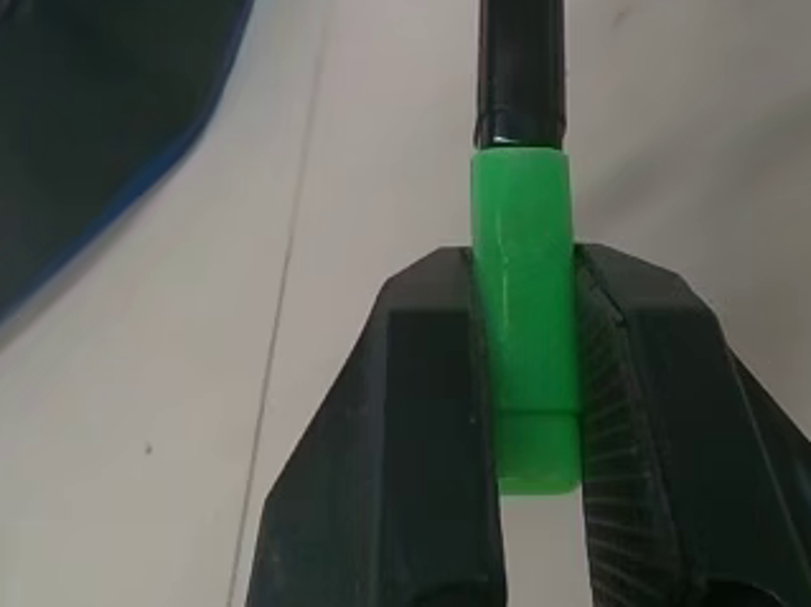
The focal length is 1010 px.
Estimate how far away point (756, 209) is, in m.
0.190
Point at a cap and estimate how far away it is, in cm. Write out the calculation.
Position in the image: (519, 308)
Edges: (517, 149), (537, 494)
Span in pixels = √((537 - 517)² + (494 - 149)²) = 346 px
True span ≈ 3.2 cm
Distance from the camera = focal length × true span / span in pixels = 1010 × 3.2 / 346 = 9.3 cm
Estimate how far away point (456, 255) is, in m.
0.096
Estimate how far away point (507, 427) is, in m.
0.086
